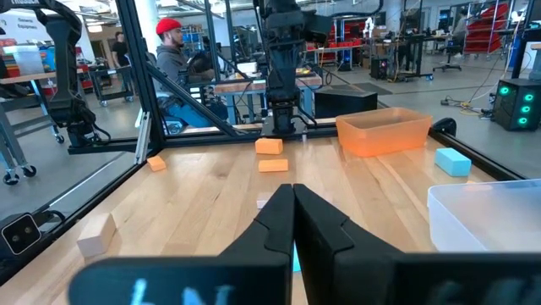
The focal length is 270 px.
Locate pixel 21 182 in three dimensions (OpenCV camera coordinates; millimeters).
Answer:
(-2536, 306, 2801)

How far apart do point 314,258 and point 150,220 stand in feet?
1.406

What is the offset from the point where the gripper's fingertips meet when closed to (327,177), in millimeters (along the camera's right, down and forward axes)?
(104, 28, 416)

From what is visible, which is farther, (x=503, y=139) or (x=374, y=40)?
(x=374, y=40)

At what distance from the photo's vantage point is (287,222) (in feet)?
0.237

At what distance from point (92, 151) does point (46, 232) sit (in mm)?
434

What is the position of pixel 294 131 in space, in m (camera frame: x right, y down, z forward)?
(0.074, -0.058, 0.752)

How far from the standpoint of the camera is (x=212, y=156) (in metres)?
0.686

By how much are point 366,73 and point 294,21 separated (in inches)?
199.13

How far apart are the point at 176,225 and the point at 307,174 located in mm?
263

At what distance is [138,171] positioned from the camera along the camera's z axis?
0.636 metres

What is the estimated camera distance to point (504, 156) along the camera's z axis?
89.40 inches

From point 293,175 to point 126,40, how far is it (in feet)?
1.752

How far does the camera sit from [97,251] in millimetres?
378

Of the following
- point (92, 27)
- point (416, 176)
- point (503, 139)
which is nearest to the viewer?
point (416, 176)

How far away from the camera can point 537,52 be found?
296.1 cm

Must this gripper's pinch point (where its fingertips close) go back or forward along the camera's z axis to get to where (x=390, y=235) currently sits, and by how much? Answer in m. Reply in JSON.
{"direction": "forward", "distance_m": 0.247}

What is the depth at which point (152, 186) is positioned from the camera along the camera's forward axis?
0.560 metres

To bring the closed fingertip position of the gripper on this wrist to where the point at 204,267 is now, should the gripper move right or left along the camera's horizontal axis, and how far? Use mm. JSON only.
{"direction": "left", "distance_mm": 18}

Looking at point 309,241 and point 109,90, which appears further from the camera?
point 109,90

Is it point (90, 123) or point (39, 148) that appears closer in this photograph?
point (90, 123)

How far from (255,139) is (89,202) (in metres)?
0.413

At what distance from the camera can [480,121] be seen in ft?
10.216

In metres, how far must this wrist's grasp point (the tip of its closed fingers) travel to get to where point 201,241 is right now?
0.310

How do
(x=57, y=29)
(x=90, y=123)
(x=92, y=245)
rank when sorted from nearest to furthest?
(x=92, y=245) → (x=57, y=29) → (x=90, y=123)

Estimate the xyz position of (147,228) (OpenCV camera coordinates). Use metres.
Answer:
(-0.187, 0.117, 0.425)

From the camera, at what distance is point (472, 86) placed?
12.912 ft
